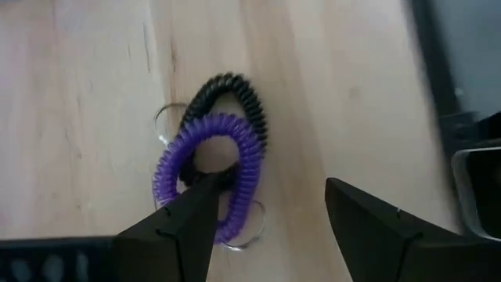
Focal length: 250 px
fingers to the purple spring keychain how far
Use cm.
Roughly 3.5 centimeters
